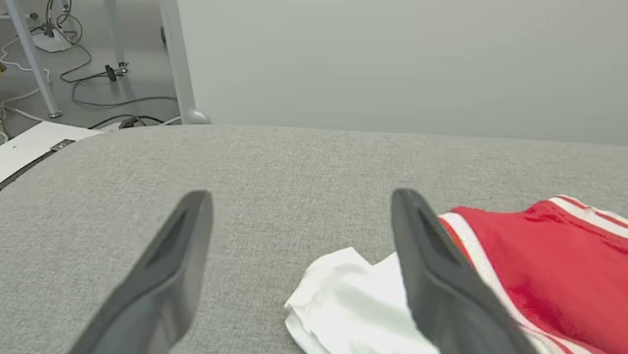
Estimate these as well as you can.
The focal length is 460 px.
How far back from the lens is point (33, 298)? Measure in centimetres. 24.8 cm
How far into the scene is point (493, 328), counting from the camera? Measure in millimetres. 72 mm
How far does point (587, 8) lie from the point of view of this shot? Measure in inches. 20.4 in
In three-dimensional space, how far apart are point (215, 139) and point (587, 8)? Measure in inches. 17.3 in
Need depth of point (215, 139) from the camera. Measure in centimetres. 40.4 cm
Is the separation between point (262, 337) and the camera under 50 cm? Yes
